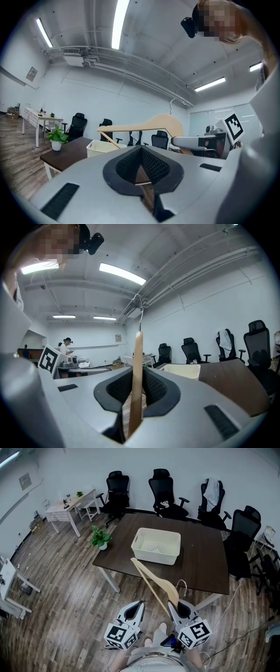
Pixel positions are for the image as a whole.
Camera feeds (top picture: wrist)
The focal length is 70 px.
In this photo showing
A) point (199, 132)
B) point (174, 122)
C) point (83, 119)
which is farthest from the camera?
point (199, 132)

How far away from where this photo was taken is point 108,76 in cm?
239.8

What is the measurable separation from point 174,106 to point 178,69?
1.85 m

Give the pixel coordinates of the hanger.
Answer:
(146,127)

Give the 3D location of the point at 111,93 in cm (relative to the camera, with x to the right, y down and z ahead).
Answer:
(-109.5, -73.2, 235.4)

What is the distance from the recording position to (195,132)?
2.67 m

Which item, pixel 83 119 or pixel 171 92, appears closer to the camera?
pixel 83 119

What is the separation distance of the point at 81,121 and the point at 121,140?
58.25 inches

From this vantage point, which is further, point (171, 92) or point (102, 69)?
point (171, 92)

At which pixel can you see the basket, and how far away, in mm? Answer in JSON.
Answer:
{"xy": [101, 148], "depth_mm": 621}

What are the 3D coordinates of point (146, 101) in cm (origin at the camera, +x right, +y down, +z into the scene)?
(30.3, -50.2, 278.9)

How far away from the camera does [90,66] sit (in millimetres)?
1800

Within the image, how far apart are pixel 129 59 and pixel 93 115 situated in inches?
99.99

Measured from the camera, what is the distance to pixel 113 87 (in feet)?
7.91

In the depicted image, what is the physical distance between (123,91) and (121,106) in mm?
626

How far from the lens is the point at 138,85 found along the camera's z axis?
9.108ft

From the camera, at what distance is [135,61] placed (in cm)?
238.0

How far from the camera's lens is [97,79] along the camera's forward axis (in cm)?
222.9

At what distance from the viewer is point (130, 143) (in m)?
1.82
